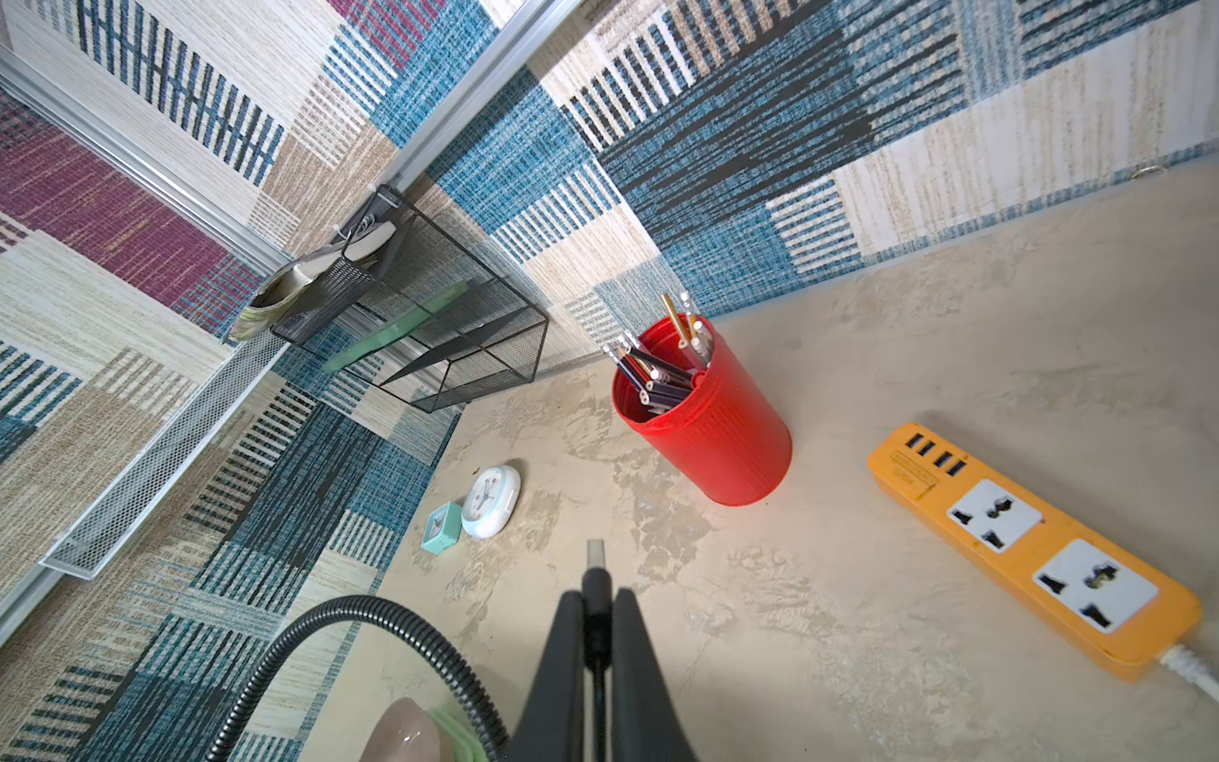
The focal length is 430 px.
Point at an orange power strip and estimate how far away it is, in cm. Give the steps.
Pixel: (1064, 580)
Edges: (1002, 587), (1055, 508)
Size in pixels = √((1055 − 1002)² + (587 − 508)²) = 95 px
Physical size ≈ 5.5 cm
Distance from the camera = focal length × physical size ÷ size in pixels = 430 × 5.5 ÷ 95 = 24.9 cm
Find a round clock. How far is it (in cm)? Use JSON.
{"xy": [497, 485], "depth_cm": 65.9}
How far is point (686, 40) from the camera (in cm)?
39.7
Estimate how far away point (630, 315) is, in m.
0.685
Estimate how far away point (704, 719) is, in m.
0.340
